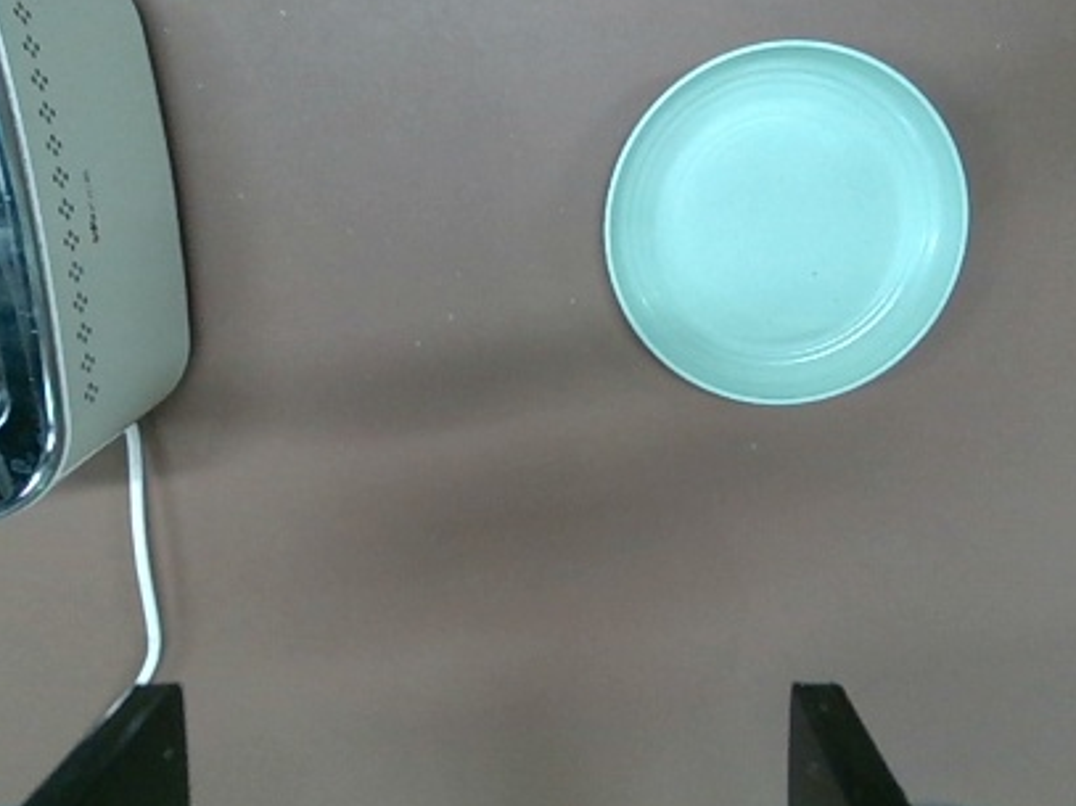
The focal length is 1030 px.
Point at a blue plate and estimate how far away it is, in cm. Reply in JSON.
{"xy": [786, 202], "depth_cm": 57.3}
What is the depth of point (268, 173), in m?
0.567
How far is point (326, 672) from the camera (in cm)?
63.1
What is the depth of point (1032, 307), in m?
0.593
